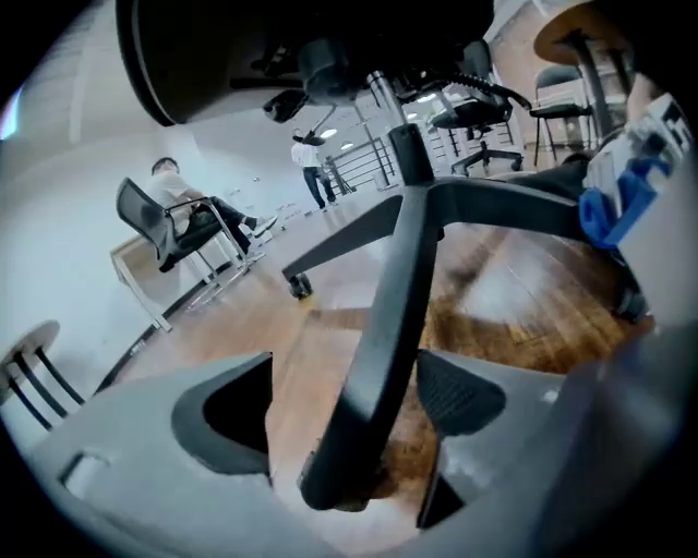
Answer this for the image: pixel (267, 278) closer to the camera than pixel (303, 392)? True or false? false
Estimate, in the real 3D scene, the distance from pixel (267, 278) to pixel (245, 293). (in cm) A rough figure will do. 13 cm
how far away is pixel (331, 368) from the camera in this shot
(in cm) A rough figure will do. 22 cm
